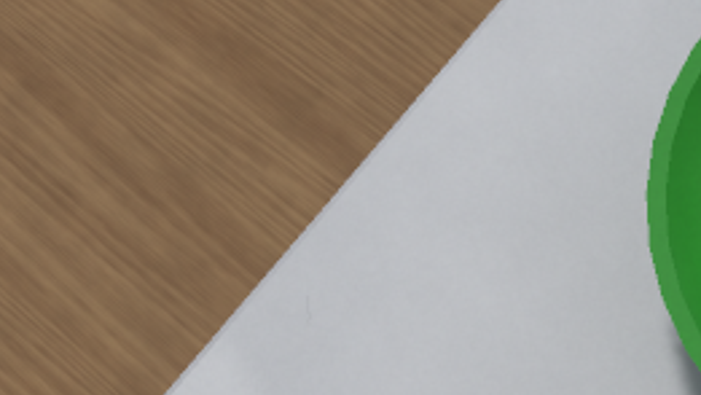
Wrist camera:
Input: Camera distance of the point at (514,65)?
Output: Looks like 278 mm.
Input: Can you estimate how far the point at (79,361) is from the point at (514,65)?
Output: It comes to 985 mm.
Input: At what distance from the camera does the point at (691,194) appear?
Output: Its depth is about 239 mm.
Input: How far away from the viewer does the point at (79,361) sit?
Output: I'd say 1214 mm.
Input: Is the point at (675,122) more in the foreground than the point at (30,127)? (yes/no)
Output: yes
